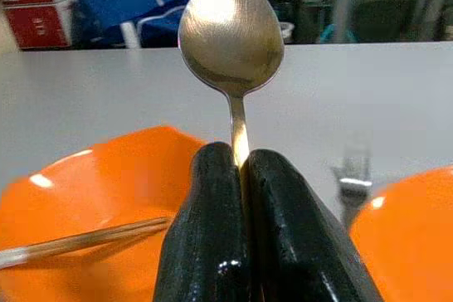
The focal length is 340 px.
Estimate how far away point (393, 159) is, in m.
0.339
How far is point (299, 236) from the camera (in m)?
0.061
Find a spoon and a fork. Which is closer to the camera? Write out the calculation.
Spoon: pixel (231, 36), depth: about 13.0 cm
Fork: pixel (354, 172), depth: about 32.1 cm
Depths: 13.0 < 32.1
Closer: spoon
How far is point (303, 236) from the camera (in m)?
0.061
